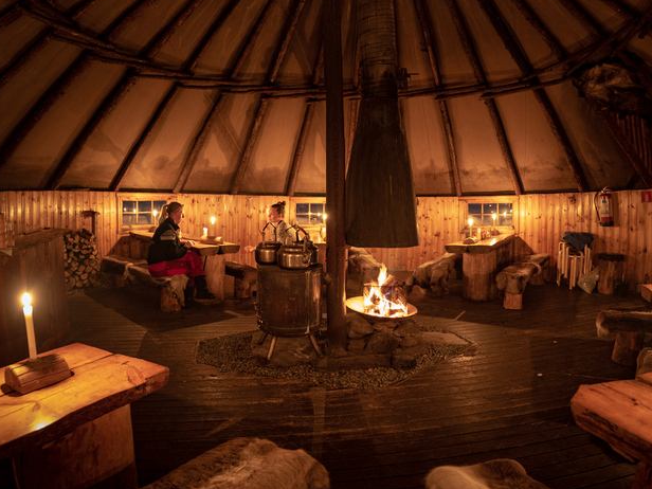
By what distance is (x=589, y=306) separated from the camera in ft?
24.8

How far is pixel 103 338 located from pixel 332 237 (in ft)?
11.6

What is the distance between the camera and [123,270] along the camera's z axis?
914 centimetres

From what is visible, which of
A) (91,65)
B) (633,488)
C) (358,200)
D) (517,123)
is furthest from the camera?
(517,123)

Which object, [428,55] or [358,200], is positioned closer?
[358,200]

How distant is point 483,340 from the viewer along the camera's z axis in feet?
19.3

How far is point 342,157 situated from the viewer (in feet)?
16.0

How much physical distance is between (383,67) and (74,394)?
4.08m

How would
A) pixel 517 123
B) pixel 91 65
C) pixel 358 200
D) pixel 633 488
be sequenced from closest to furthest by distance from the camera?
pixel 633 488 < pixel 358 200 < pixel 91 65 < pixel 517 123

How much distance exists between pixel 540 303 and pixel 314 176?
616cm

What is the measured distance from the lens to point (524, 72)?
26.0 feet

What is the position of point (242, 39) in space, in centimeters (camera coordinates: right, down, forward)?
(-149, -370, 806)

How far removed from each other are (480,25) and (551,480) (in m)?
7.16

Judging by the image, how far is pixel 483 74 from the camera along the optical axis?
836cm

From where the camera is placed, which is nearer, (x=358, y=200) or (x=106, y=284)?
(x=358, y=200)

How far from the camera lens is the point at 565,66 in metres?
7.47

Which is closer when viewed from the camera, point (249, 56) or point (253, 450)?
point (253, 450)

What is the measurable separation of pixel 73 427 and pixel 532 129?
31.1ft

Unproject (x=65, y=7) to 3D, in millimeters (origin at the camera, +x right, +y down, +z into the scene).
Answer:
(-3460, -3145, 6068)

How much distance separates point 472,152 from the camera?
10094 millimetres

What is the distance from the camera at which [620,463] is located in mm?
3064

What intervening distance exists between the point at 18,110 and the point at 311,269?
614cm

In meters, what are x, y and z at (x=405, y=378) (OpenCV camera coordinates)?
(0.86, 1.44, 4.63)
